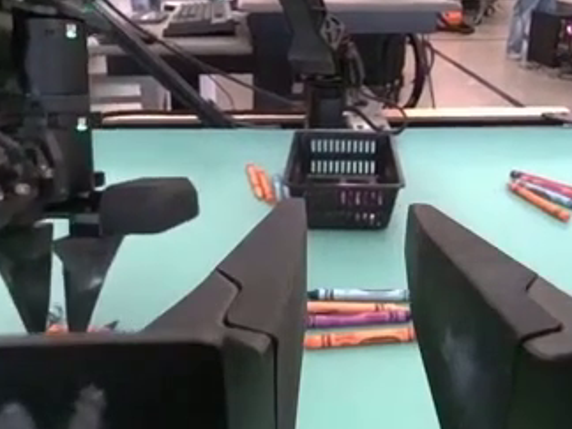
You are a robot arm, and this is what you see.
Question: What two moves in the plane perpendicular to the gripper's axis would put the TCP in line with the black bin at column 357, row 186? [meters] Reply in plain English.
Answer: It's 0.032 m right and 0.174 m down in the gripper's frame.

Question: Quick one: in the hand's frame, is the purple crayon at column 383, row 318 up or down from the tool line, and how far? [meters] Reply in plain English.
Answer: You need 0.215 m down.

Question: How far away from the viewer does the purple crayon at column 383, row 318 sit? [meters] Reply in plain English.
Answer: Roughly 0.412 m from the viewpoint.

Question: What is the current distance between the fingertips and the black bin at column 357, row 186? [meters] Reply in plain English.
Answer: Approximately 0.414 m.

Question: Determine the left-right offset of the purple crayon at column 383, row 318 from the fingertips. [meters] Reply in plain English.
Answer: About 0.043 m right.

